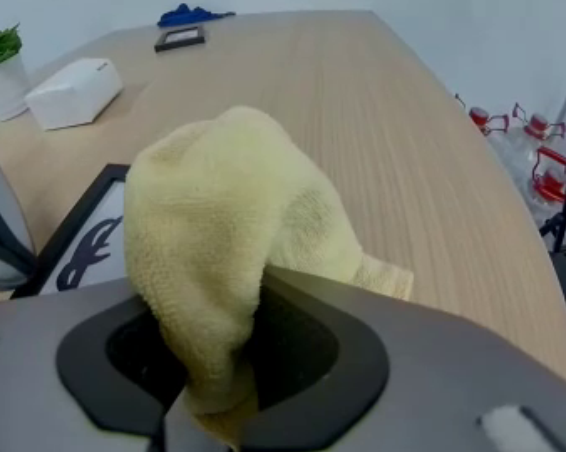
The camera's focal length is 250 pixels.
Query: Under 100 millimetres from the camera, the spot at <431, 102>? (Y/N)
Result: N.
Query: Under 40 millimetres from the camera, the spot at <310, 345>? (Y/N)
Result: N.
Query: Under 40 millimetres from the camera, the cloth located at <213, 225>? (Y/N)
Result: N.
Query: Under 200 millimetres from the camera, the spot at <255, 87>? (Y/N)
Result: N.
Query: Under 300 millimetres from the camera, the spot at <52, 196>? (Y/N)
Result: Y.
Query: Under 77 millimetres from the camera, the spot at <57, 196>? (Y/N)
Result: N.
Query: How far from the spot at <99, 61> is the cloth located at <213, 225>, in millimeters?
Result: 340
